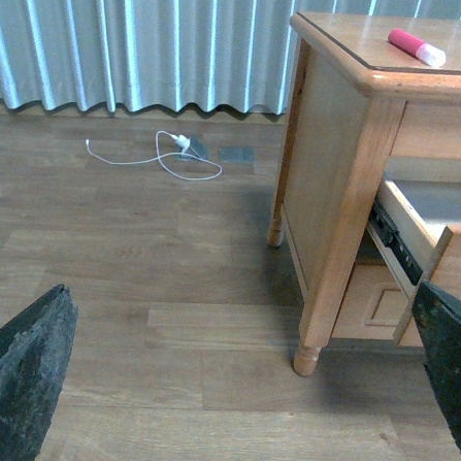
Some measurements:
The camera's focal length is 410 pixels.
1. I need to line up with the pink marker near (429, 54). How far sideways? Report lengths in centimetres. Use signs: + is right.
+22.7
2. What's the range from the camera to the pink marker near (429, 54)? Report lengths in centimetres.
41.7
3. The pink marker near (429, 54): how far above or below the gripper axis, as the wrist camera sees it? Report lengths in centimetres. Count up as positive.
+0.5
